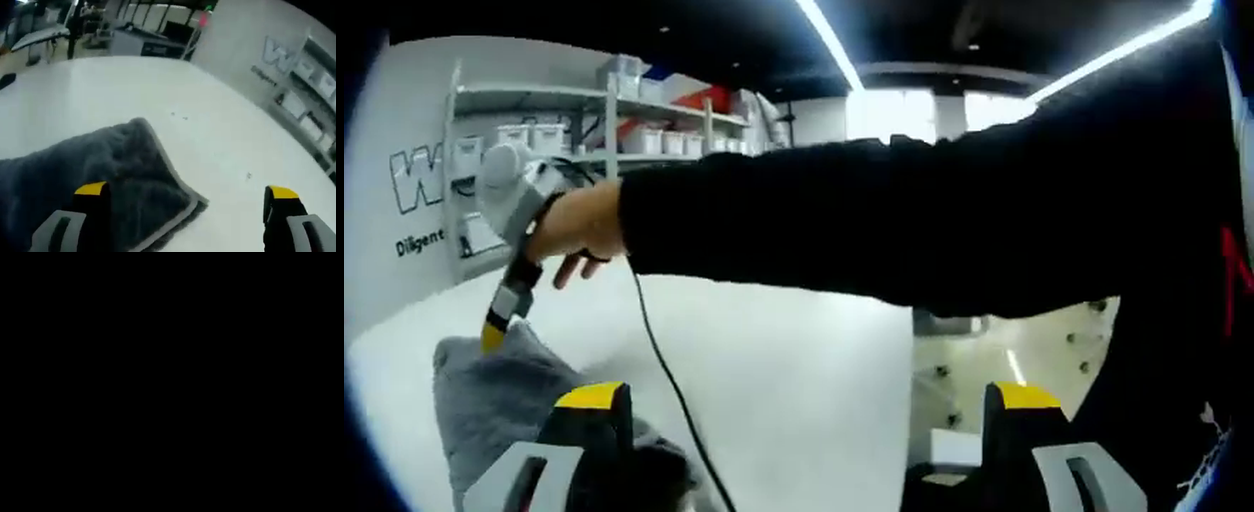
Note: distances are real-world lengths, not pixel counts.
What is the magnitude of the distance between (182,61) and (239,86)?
5.868ft

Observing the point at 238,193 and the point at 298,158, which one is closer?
the point at 238,193

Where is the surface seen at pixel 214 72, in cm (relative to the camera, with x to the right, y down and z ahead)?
(87.0, -103.2, 236.7)

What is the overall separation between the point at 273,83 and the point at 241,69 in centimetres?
63.8

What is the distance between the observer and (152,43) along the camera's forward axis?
1.819 meters

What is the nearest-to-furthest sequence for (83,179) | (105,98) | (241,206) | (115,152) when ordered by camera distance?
(83,179), (115,152), (241,206), (105,98)

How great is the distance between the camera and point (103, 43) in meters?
2.516

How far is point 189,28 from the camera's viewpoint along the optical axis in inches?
94.62

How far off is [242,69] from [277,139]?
82.87 inches

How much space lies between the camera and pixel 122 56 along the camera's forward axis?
1.918ft

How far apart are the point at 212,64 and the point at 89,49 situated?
2966 mm

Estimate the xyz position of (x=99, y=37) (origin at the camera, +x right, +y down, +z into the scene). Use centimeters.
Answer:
(-168.8, -204.5, 239.8)

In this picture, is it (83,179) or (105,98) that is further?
(105,98)

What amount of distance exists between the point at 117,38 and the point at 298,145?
2839 mm

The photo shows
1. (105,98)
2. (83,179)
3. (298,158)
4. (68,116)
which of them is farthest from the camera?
(298,158)

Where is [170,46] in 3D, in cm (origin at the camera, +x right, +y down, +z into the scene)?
(1.1, -136.4, 205.2)

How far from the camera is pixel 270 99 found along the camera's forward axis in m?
1.453

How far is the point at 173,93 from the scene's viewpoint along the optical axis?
0.423 metres

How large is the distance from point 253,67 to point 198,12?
2.120 meters

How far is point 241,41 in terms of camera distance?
1.829 meters

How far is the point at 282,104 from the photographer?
1.441 meters

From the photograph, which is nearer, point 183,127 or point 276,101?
point 183,127

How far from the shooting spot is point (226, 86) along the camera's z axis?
741mm
